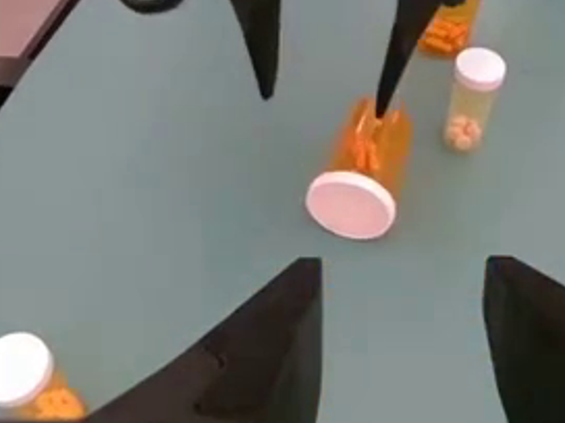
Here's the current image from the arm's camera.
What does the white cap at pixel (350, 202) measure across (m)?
Maybe 0.045m.
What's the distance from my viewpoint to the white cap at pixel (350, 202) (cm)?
I'd estimate 33.5cm.
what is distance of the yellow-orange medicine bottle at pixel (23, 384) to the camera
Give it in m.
The yellow-orange medicine bottle at pixel (23, 384) sits about 0.243m away.
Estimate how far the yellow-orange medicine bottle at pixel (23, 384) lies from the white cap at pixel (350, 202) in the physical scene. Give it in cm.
Looks like 16.4cm.
